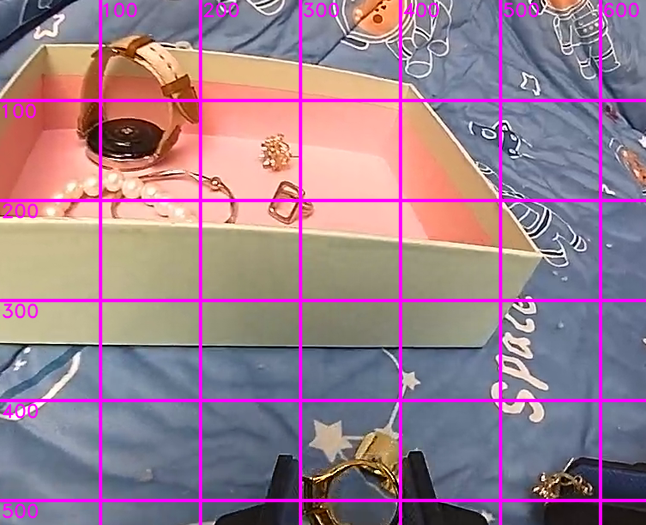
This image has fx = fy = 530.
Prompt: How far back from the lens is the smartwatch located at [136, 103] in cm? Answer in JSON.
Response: {"estimate_cm": 25.3}

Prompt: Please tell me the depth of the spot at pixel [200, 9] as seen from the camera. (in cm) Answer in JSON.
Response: {"estimate_cm": 31.3}

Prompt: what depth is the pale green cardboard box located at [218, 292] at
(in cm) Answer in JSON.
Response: {"estimate_cm": 15.3}

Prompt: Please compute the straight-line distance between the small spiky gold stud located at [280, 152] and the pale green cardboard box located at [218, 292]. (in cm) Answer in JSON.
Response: {"estimate_cm": 12.6}

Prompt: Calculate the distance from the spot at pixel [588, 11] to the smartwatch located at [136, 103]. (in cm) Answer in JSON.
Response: {"estimate_cm": 41.1}

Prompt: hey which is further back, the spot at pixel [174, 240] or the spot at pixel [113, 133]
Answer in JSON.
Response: {"estimate": "spot at pixel [113, 133]"}

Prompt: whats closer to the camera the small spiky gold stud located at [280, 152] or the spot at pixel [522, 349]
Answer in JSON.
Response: {"estimate": "spot at pixel [522, 349]"}

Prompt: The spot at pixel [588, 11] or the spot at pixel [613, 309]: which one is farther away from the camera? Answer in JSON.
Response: {"estimate": "spot at pixel [588, 11]"}

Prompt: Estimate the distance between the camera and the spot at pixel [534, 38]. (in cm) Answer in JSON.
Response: {"estimate_cm": 42.8}

